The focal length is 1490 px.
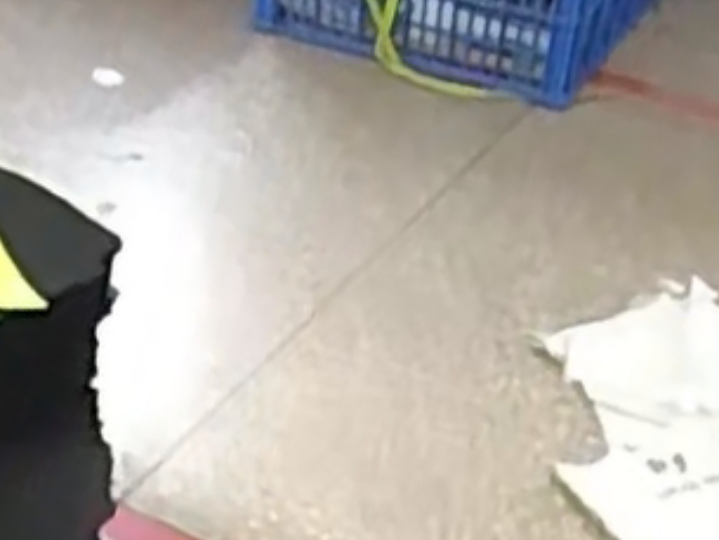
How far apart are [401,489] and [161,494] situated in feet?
0.940

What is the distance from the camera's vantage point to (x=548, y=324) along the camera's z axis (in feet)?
6.214

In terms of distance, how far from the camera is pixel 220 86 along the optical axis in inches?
95.98

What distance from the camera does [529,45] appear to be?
2424 millimetres

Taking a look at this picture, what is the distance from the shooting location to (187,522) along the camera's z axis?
1581 millimetres

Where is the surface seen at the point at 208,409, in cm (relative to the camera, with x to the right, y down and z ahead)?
(-18.0, 16.5, 178.4)

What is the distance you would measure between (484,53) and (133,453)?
1057mm

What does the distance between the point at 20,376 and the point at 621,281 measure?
3.754 feet

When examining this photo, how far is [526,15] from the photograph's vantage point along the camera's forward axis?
2.393m

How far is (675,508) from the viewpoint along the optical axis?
169.1 cm

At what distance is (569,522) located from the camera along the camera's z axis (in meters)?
1.617

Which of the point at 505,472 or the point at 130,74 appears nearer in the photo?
the point at 505,472

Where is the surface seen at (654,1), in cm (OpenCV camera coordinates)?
(53.2, -48.7, 269.2)

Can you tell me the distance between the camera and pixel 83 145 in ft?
7.252

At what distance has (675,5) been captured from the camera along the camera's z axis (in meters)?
2.562

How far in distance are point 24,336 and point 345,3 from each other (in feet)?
4.989

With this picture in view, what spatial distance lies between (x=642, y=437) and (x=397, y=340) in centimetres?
33.1

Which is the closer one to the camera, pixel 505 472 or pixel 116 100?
pixel 505 472

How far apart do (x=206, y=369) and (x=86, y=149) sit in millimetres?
532

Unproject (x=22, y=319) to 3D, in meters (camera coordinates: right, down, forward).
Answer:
(-0.236, 0.034, 1.040)
